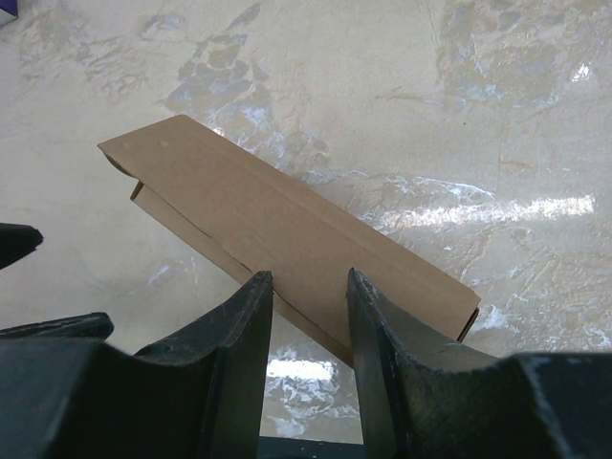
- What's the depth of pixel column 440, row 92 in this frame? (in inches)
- approximately 10.1 in
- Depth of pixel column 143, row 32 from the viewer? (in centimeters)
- approximately 34.3 cm
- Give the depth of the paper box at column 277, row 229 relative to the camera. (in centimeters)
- approximately 16.2 cm
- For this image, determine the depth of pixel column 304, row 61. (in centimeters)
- approximately 29.0 cm
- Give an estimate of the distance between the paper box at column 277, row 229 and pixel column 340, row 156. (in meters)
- approximately 0.127 m
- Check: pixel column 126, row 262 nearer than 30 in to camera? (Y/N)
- Y
